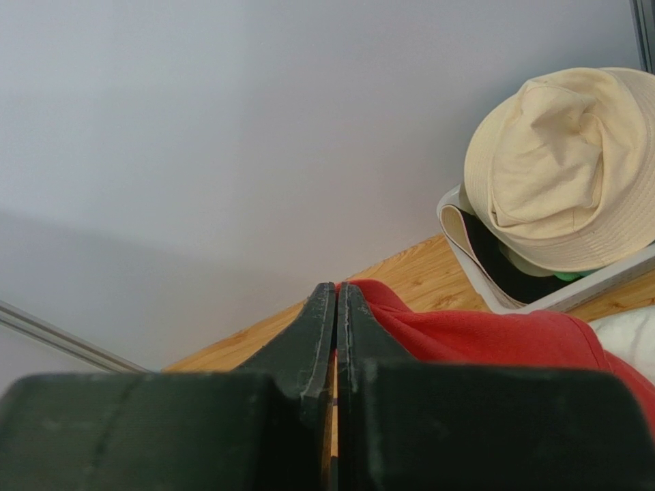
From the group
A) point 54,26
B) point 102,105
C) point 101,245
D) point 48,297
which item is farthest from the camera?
point 48,297

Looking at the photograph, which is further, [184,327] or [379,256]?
[184,327]

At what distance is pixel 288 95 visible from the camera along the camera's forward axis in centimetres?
61.8

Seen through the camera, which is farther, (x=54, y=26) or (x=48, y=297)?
(x=48, y=297)

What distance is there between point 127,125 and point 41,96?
11.0 cm

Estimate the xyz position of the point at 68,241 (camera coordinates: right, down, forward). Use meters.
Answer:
(-0.463, -0.008, 0.791)

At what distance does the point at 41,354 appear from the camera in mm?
947

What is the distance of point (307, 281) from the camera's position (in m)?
0.907

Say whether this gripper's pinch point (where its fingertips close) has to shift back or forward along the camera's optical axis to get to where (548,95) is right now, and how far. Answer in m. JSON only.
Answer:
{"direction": "forward", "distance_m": 0.318}

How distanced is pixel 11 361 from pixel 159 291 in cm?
32.9

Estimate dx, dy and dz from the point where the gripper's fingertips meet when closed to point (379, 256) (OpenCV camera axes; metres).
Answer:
(0.100, 0.004, 0.715)

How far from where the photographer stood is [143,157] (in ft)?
2.219

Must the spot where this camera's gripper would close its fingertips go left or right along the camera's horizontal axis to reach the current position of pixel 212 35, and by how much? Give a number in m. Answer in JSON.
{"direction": "left", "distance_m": 0.148}

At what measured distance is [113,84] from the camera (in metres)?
0.594

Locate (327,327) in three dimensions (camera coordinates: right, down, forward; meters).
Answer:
(0.000, 0.019, 0.103)

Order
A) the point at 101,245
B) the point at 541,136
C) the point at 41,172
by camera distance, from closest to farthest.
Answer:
the point at 541,136, the point at 41,172, the point at 101,245

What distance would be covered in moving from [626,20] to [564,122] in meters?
0.225

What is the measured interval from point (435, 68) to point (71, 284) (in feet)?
2.551

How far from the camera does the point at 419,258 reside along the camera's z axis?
32.39 inches

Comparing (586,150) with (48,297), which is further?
(48,297)

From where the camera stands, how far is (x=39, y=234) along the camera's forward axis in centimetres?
77.3

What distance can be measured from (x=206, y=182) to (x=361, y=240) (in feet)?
0.980

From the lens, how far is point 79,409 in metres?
0.033

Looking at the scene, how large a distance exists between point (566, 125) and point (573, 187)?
73mm

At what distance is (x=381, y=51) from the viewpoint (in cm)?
58.1

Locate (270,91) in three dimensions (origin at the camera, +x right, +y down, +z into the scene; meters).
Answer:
(-0.079, -0.215, 0.612)

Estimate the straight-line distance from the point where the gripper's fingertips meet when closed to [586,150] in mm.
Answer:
449
